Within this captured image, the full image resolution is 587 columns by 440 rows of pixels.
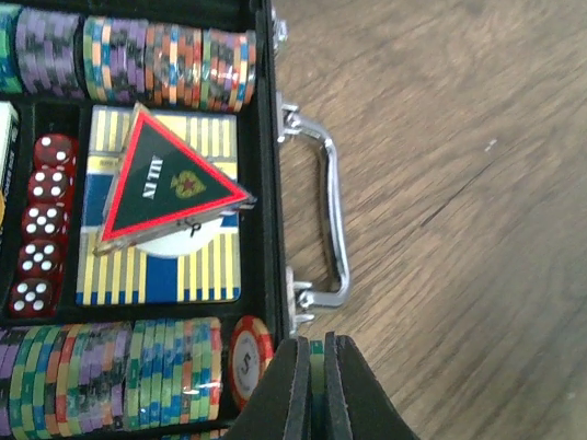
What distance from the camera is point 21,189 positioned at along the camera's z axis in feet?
0.636

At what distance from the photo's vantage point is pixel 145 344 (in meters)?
0.161

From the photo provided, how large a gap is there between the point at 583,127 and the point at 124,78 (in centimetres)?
31.9

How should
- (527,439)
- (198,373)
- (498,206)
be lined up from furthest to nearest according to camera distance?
(498,206) → (527,439) → (198,373)

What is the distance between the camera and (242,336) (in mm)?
181

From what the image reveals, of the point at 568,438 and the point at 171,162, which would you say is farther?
the point at 568,438

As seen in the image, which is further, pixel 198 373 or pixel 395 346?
pixel 395 346

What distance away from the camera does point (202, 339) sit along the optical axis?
0.166m

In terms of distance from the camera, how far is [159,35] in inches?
7.91

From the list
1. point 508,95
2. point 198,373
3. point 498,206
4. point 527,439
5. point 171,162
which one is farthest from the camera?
point 508,95

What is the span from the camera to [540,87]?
1.032 feet

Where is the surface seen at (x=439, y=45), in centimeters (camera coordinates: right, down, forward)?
(10.7, -12.8, 30.4)

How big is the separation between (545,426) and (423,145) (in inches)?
6.96

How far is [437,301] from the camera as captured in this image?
240mm

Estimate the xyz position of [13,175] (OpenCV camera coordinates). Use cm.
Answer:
(-12.5, -2.0, 19.6)

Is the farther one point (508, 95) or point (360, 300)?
point (508, 95)

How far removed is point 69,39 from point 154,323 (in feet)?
0.425

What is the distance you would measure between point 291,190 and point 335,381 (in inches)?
6.91

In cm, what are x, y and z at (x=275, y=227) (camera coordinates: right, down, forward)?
(-0.8, 0.3, 19.8)

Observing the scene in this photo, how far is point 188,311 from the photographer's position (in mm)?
187

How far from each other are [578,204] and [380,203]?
0.496ft

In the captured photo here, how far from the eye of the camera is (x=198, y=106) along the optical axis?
218 millimetres

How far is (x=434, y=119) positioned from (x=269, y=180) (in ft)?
0.457
